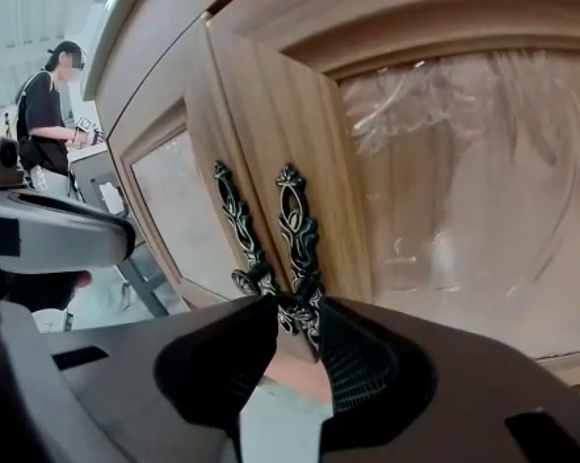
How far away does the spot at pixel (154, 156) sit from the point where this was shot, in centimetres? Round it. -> 17 cm
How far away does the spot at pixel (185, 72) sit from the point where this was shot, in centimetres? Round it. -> 9 cm
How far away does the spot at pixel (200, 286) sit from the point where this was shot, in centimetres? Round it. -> 27 cm
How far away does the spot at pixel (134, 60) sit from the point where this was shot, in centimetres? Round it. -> 11 cm
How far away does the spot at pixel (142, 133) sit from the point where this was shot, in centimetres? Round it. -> 15 cm
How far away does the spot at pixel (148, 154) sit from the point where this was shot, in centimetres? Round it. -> 18 cm
